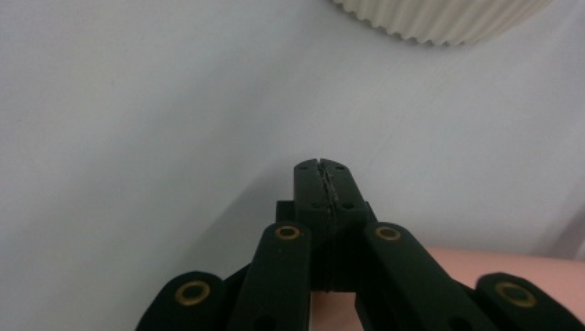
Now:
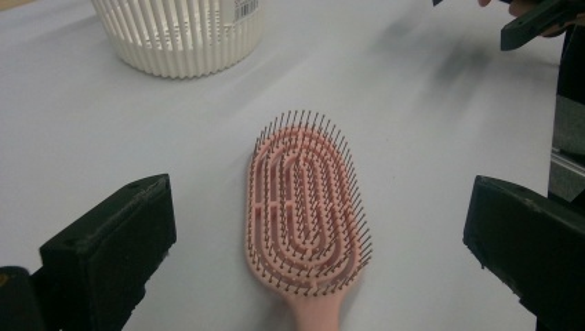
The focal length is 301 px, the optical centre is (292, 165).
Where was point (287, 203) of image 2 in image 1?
out of view
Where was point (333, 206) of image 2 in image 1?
out of view
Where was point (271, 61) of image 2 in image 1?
out of view
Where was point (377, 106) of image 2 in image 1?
out of view
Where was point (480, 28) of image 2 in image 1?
out of view
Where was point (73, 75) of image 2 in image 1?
[257, 39]
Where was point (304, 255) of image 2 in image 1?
out of view
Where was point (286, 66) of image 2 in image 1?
out of view
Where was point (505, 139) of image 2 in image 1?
out of view
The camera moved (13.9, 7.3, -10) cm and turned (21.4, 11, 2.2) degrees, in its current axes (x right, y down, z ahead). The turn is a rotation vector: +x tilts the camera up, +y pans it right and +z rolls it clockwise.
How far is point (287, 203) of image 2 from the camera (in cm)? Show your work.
Match in image 1: out of view, so can't triangulate
Depth by eye ≈ 19.3 cm
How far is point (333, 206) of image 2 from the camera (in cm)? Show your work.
Match in image 1: out of view, so can't triangulate
Depth by eye ≈ 19.7 cm
